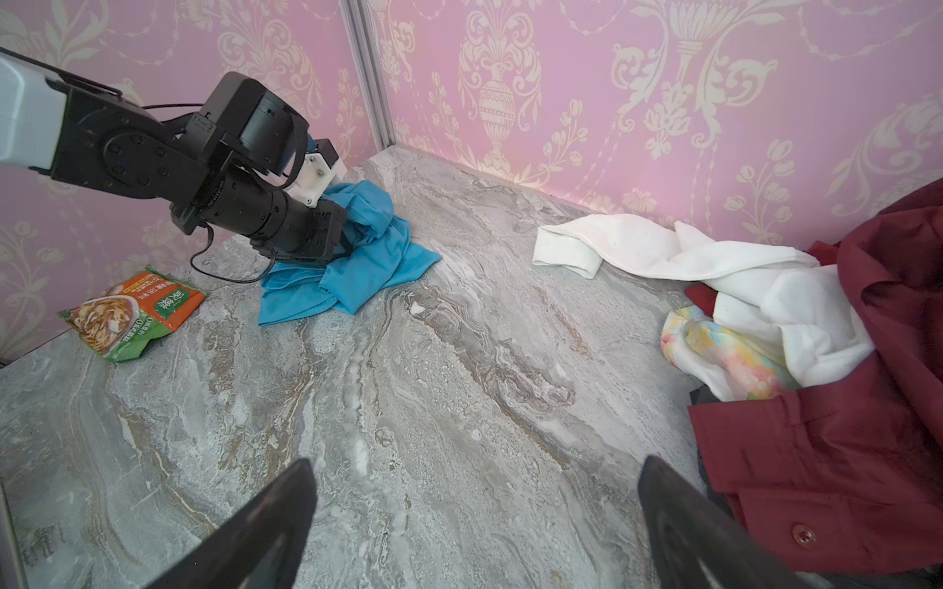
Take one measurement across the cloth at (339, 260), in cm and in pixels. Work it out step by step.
True size ≈ 22.1 cm
Edge pixels: (263, 324), (394, 215)
Size in the image = sqrt((394 - 263)^2 + (324 - 215)^2) = 170 px
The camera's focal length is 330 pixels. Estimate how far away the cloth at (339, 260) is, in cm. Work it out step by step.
Distance = focal length * true size / size in the image = 330 * 22.1 / 170 = 42.9 cm
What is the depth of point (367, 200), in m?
0.459
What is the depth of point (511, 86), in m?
0.558
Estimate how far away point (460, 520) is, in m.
0.284
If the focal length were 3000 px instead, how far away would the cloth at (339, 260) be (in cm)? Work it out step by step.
Distance = focal length * true size / size in the image = 3000 * 22.1 / 170 = 390.0 cm
